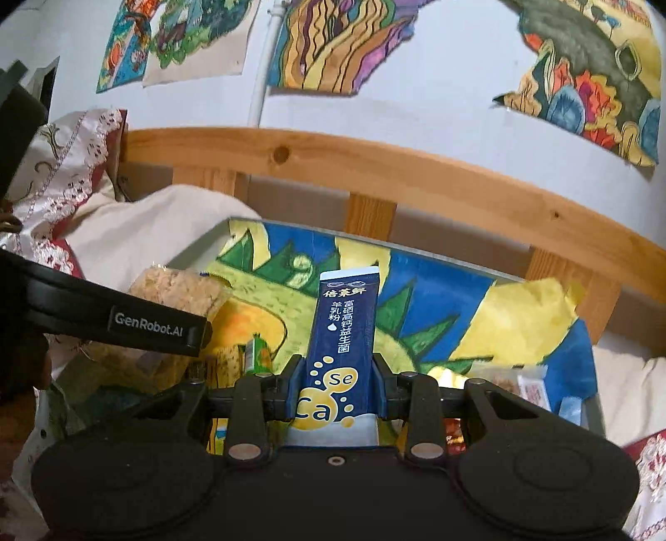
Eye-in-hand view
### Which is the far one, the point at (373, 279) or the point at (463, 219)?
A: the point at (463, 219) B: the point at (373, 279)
A

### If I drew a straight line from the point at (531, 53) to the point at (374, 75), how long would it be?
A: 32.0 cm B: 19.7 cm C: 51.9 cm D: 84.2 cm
B

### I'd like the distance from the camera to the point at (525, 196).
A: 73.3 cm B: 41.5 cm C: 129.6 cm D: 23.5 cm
D

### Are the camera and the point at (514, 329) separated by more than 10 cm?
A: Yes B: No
A

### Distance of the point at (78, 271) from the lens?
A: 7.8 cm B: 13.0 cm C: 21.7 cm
C

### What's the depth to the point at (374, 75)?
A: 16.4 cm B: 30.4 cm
B

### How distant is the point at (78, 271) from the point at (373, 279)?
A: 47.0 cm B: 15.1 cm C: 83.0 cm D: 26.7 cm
D

